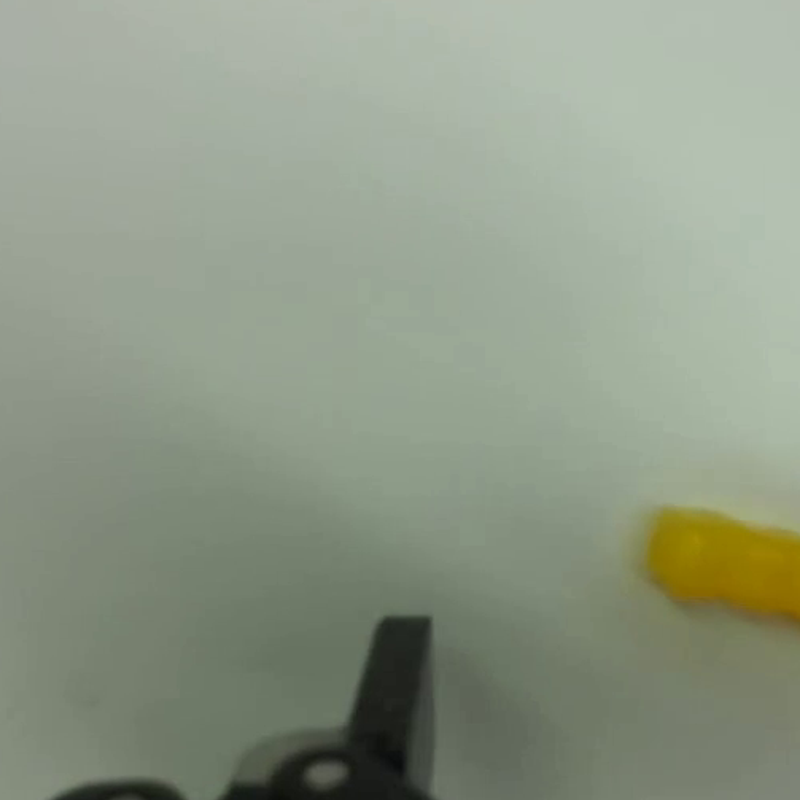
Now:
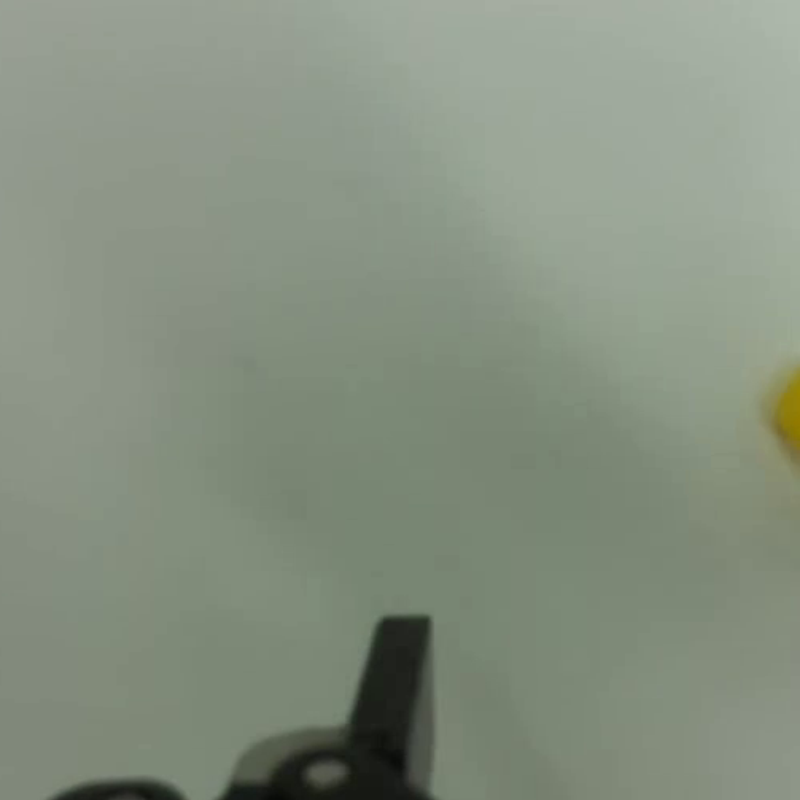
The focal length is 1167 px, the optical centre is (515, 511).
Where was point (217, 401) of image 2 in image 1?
[64, 735]
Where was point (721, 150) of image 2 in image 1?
[512, 330]
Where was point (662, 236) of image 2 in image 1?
[480, 429]
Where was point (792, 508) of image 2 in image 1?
[695, 650]
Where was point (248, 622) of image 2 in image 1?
out of view
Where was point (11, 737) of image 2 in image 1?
out of view
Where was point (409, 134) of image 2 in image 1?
[188, 406]
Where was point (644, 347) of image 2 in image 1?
[497, 542]
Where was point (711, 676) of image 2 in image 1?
out of view
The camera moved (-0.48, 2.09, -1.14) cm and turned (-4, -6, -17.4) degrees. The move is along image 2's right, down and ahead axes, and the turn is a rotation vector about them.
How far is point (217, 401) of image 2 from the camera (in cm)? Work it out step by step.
In image 1: (64, 735)
Lens distortion: small
Without the rotation = (64, 735) rotated by (4, 6, 17.4) degrees = (169, 526)
Parallax in y = 526 - 401 = 125 px
Pixels from centre = 526 - 511 = 15 px
Depth = (focal length · move down - pixels from centre · move ahead) / parallax = (1167 · 2.09 - 15 · (-1.14)) / 125 = (2439.03 - (-17.1)) / 125 = 2456.13 / 125 = 19.6 cm
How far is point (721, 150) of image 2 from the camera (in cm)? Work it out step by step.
In image 1: (512, 330)
Lens distortion: small
Without the rotation = (512, 330) rotated by (4, 6, 17.4) degrees = (702, 271)
Parallax in y = 271 - 150 = 121 px
Pixels from centre = 271 - 511 = -240 px
Depth = (focal length · move down - pixels from centre · move ahead) / parallax = (1167 · 2.09 - (-240) · (-1.14)) / 121 = (2439.03 - 273.6) / 121 = 2165.43 / 121 = 17.9 cm
